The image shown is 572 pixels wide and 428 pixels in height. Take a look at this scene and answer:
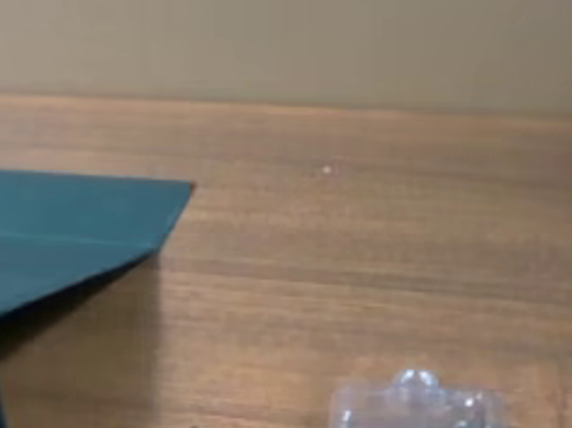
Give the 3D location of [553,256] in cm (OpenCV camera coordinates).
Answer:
(15.5, 2.4, 45.3)

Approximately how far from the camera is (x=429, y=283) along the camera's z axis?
0.437 m

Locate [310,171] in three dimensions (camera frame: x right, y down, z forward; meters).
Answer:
(0.018, -0.030, 0.551)

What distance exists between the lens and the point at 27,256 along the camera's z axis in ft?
1.436

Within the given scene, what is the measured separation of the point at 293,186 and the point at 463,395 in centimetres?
22.3

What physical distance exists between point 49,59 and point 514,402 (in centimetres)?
47.8

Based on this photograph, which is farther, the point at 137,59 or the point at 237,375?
the point at 137,59

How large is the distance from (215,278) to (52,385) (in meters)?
0.105

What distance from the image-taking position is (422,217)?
49.4 cm

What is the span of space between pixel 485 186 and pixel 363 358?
187 mm

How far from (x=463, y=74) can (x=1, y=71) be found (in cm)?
38.8

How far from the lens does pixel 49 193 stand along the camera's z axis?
53.4 centimetres

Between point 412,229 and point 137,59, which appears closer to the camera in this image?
point 412,229

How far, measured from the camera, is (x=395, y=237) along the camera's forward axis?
0.476m

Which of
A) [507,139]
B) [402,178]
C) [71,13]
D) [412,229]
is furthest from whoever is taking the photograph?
[71,13]

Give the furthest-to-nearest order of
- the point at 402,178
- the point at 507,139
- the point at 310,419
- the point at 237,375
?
the point at 507,139, the point at 402,178, the point at 237,375, the point at 310,419

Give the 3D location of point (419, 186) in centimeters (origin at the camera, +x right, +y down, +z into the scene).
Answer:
(9.0, -1.9, 52.6)

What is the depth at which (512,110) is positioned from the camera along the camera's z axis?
62.4 centimetres

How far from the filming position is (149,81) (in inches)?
26.01

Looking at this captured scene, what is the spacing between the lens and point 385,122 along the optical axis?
0.614 meters

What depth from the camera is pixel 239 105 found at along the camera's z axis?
2.128ft

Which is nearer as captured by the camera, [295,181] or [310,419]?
[310,419]

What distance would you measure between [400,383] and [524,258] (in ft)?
0.441
